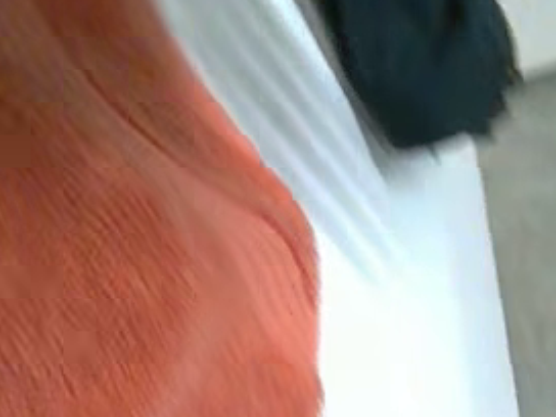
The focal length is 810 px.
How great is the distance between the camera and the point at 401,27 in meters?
0.442

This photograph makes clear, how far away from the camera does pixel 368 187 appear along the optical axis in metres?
0.458

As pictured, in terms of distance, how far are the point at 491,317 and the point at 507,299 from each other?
68 mm

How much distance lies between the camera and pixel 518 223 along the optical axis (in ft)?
2.600

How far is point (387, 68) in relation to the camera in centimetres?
44.0

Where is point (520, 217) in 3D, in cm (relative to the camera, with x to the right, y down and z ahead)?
(23.6, 0.9, 79.4)

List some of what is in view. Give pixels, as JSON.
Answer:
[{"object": "towel", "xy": [17, 403]}]

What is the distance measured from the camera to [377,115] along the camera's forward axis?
0.457 meters

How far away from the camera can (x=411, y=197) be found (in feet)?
1.777

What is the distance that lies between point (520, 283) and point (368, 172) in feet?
1.152

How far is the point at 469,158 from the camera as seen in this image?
83.0 cm

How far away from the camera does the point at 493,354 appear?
0.663 meters

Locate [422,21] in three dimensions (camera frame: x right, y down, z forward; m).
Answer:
(0.080, -0.104, 0.447)
